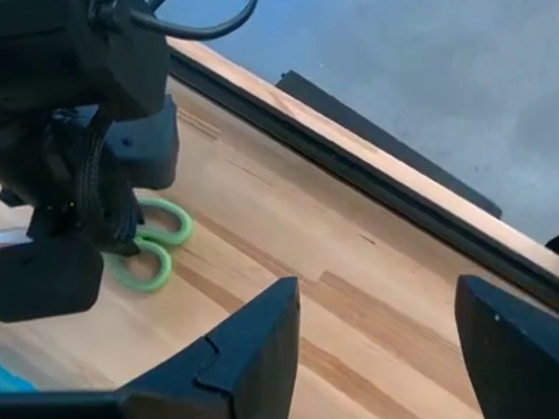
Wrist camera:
> Let me know the depth of the spot at (200, 226). (Unit: m)
0.406 m.
> From the camera, how far is the spot at (453, 45)? (Unit: m)
1.592 m.
> What is the true 3D distance from the spot at (459, 170) to the spot at (152, 226)? (Unit: m)
1.224 m.
> How far off is the spot at (429, 346) from the spot at (279, 179)? (Unit: m)
0.187 m.
